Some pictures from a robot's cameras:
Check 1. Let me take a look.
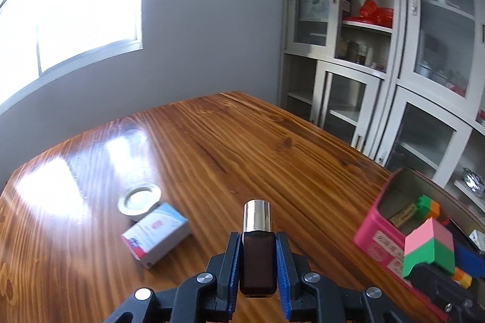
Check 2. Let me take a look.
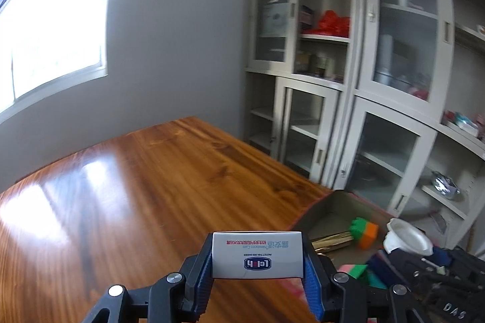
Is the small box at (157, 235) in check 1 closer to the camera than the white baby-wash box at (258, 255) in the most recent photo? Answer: no
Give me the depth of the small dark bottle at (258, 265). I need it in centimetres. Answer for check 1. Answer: approximately 10.4 cm
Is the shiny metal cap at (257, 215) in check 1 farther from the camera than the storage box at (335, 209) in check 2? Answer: no
